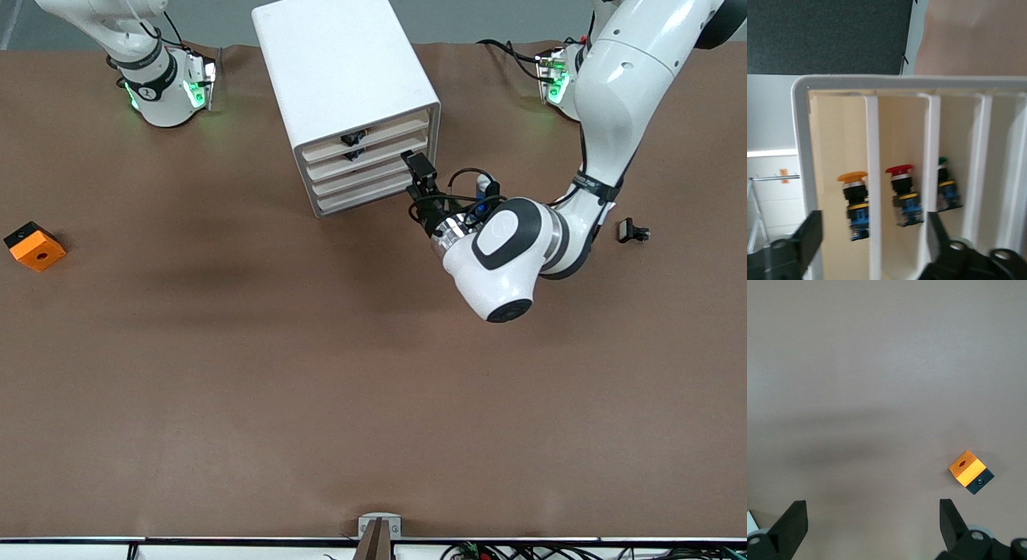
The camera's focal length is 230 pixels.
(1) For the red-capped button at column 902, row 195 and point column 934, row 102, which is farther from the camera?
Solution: the red-capped button at column 902, row 195
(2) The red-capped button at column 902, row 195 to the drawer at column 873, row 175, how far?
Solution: approx. 7.4 cm
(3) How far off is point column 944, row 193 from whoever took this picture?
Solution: approx. 32.2 cm
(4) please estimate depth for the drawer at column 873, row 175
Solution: approx. 23.3 cm
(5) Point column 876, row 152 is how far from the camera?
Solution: approx. 22.6 cm
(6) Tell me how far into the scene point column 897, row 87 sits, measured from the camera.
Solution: approx. 21.3 cm
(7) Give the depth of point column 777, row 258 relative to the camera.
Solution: approx. 9.8 cm
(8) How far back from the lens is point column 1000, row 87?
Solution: approx. 24.7 cm
